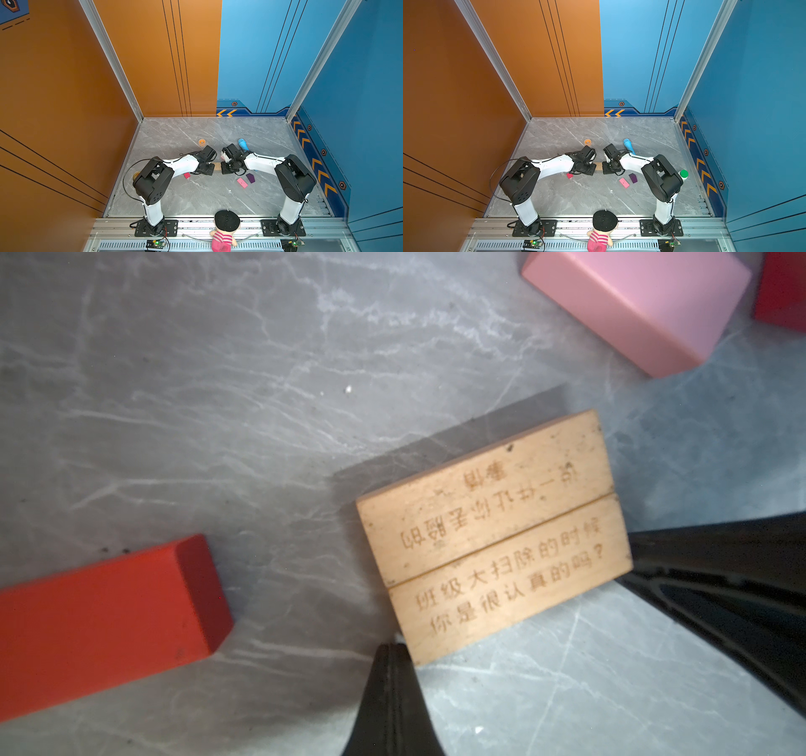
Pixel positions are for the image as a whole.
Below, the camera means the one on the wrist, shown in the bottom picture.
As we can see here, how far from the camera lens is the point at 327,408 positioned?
0.087m

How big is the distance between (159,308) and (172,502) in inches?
2.00

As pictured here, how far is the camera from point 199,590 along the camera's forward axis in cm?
7.7

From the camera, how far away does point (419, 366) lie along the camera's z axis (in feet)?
0.292

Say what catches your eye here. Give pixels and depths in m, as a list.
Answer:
- red brick (104, 623): 0.071 m

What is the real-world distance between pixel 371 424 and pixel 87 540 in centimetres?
8.9

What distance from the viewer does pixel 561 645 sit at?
0.107 m

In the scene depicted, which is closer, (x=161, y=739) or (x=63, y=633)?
(x=63, y=633)

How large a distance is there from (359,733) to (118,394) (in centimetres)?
10.4

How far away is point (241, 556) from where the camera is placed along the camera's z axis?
8.8cm

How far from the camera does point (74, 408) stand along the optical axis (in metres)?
0.079

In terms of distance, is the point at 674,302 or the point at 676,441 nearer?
the point at 674,302

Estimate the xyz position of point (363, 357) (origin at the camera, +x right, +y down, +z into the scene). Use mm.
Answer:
(-9, -41, 87)

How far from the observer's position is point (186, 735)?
92 mm

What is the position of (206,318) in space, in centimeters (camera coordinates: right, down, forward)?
(-5.3, -4.8, 8.0)

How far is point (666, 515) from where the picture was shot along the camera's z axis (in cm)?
10.6

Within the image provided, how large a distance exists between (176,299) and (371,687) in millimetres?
113
